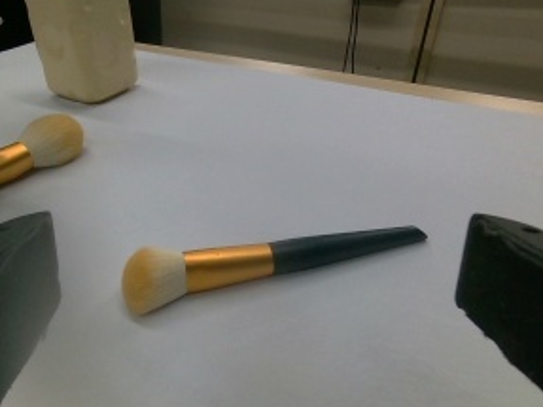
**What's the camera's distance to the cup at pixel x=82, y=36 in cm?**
36.6 centimeters

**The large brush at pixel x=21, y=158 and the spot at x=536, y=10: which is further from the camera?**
The spot at x=536, y=10

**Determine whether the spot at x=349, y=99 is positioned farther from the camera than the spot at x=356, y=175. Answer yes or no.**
Yes

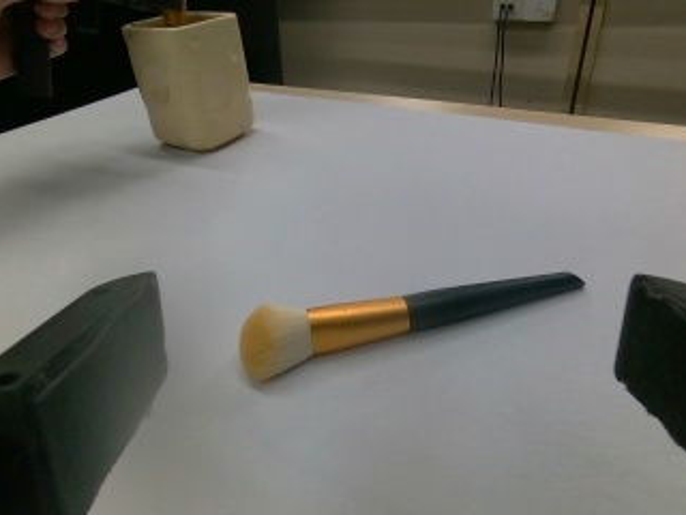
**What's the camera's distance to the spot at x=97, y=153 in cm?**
46.0 centimeters

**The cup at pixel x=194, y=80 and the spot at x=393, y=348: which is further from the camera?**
The cup at pixel x=194, y=80

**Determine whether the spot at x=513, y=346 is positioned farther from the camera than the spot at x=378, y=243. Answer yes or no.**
No

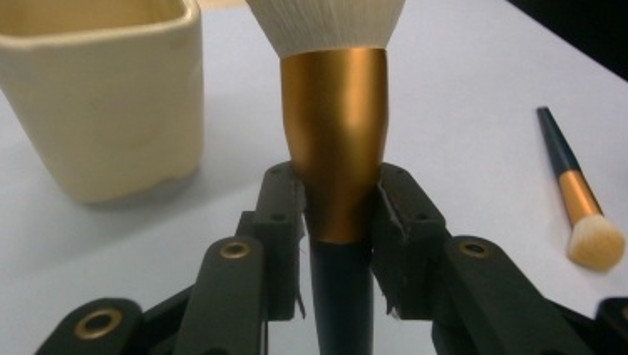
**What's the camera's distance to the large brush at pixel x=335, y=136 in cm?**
7.2 centimeters

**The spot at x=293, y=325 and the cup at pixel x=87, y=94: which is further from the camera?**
The spot at x=293, y=325

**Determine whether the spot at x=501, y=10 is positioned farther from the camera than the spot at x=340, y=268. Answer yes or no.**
Yes

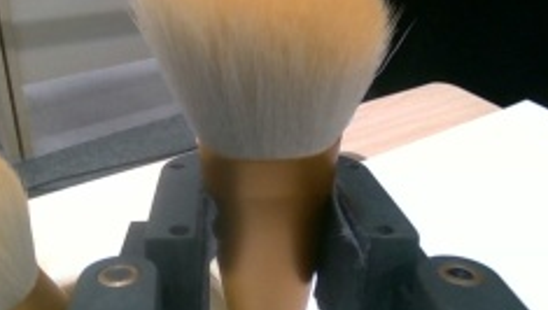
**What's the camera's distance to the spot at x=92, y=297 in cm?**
6.3 centimeters

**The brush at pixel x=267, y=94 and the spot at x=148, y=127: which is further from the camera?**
The spot at x=148, y=127

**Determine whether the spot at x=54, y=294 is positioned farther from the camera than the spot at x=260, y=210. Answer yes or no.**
Yes

